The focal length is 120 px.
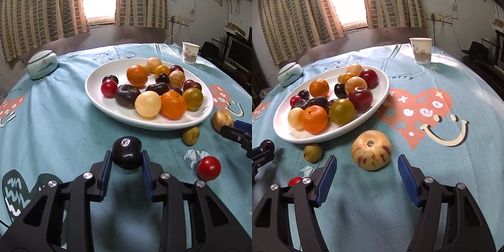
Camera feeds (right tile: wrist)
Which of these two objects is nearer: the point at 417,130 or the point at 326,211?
the point at 326,211

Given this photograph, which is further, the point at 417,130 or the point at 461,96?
the point at 461,96

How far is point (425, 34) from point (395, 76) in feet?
2.994

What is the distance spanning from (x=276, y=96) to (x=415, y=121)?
51.4 centimetres

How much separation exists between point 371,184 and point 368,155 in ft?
0.118

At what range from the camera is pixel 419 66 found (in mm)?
299

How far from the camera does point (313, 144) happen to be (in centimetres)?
14.2

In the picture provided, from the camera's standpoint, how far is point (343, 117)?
15.9 centimetres

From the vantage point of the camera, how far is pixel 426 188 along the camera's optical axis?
0.070 meters

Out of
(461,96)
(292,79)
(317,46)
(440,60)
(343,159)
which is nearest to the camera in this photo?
(343,159)

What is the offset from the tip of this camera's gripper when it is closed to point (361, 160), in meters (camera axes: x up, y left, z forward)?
(0.003, 0.007, -0.013)

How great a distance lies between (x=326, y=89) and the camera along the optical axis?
0.756 ft

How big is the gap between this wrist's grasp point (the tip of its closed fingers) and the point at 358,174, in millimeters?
23

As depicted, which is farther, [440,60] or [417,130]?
[440,60]

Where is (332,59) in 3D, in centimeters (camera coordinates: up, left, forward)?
(32.3, 21.1, 48.3)

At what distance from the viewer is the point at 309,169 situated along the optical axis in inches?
5.52

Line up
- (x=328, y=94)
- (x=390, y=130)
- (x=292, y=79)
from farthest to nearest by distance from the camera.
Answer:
(x=292, y=79), (x=328, y=94), (x=390, y=130)

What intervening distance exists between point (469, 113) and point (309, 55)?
1.308 metres

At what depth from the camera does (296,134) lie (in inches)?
6.90

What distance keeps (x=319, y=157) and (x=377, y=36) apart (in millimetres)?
1057

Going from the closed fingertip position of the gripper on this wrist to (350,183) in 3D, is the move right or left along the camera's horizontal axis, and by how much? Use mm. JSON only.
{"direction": "left", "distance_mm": 21}

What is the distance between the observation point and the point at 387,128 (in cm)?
17.1

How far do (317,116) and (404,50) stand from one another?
0.463 m

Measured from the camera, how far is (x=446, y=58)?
311 mm

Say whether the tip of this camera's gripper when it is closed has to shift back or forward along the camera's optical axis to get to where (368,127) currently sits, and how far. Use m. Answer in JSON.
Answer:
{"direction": "forward", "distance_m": 0.048}

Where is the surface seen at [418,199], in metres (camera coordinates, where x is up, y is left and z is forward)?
(-0.047, -0.027, 0.064)

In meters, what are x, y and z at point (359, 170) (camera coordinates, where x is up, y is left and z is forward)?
(-0.053, 0.022, 0.134)
